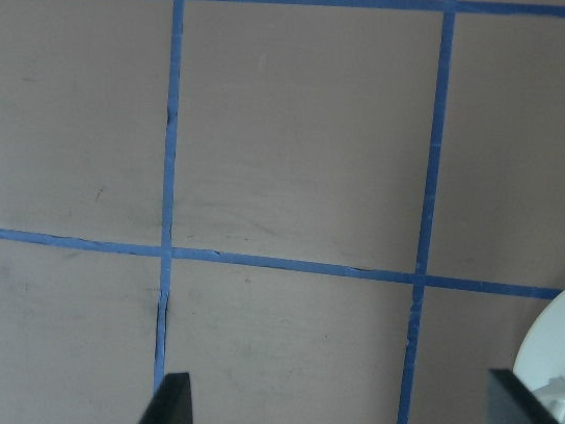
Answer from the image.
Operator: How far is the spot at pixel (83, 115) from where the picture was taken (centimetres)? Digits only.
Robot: 46.7
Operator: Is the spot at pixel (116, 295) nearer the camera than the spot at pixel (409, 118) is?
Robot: Nope.
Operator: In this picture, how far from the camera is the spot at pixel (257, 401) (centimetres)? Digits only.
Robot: 47.1
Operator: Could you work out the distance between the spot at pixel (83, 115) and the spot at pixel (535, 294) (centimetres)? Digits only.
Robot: 44.9
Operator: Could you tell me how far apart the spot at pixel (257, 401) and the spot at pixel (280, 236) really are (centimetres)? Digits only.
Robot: 16.5
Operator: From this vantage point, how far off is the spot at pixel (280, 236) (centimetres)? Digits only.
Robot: 44.9
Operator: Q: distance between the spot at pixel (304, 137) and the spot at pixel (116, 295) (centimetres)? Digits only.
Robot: 24.3
